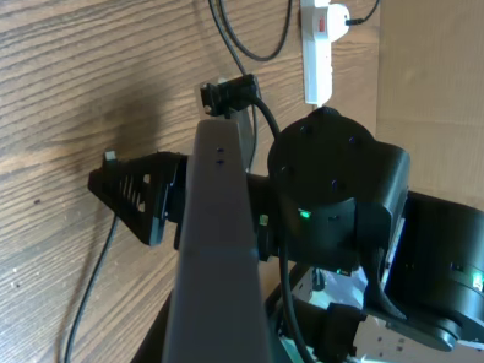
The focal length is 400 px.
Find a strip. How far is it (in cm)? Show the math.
Location: (316, 21)
Edge pixels: (302, 35), (346, 33)
Apparent span = √((346 - 302)² + (35 - 33)²) = 44 px
Real span ≈ 6.4 cm
Depth = focal length × real span / apparent span = 400 × 6.4 / 44 = 58.2 cm
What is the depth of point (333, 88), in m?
0.736
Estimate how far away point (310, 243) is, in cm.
21.6
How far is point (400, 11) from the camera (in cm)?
86.9
